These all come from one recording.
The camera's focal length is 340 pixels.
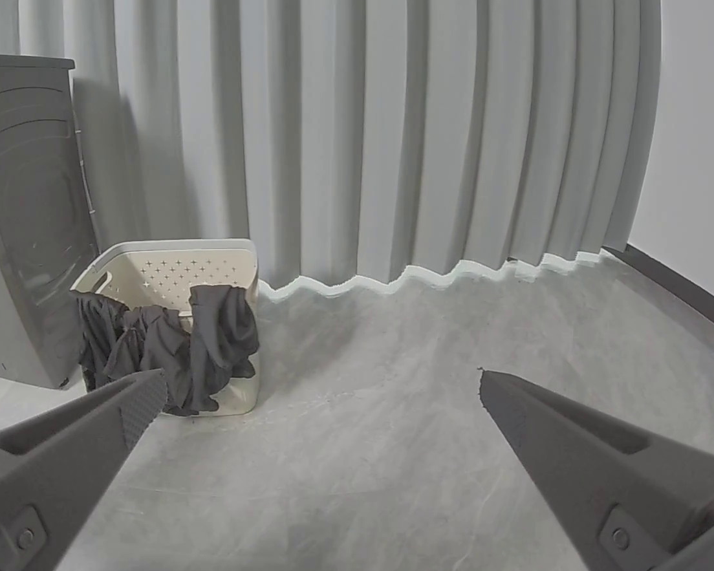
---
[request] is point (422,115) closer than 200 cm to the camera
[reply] Yes
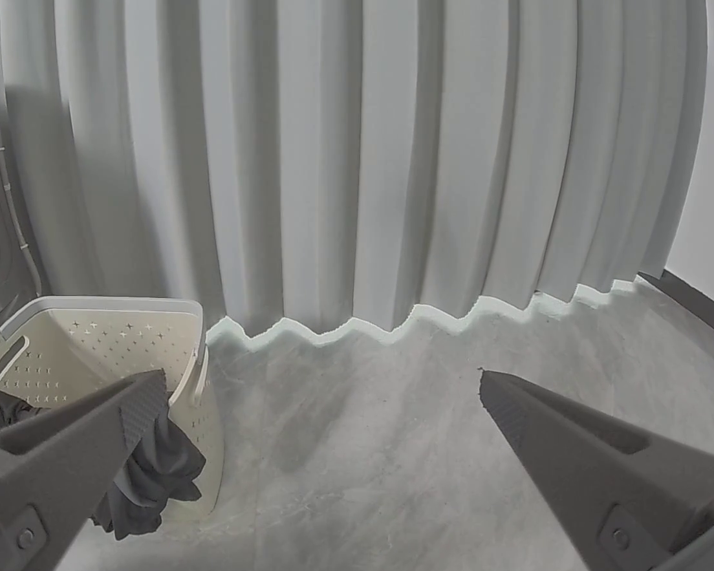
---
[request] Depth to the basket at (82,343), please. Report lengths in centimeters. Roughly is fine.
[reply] Approximately 55 cm
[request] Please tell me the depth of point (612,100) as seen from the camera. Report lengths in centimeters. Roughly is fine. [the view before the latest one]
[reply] Approximately 106 cm
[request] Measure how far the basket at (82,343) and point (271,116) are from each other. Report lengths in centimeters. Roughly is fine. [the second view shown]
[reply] Approximately 66 cm
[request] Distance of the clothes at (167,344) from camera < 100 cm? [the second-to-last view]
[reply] Yes
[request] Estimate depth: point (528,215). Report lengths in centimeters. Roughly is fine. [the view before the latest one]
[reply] Approximately 127 cm
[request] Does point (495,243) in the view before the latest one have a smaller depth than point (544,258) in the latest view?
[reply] No
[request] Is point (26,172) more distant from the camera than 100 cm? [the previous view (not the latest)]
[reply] No
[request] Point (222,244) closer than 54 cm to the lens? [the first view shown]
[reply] No
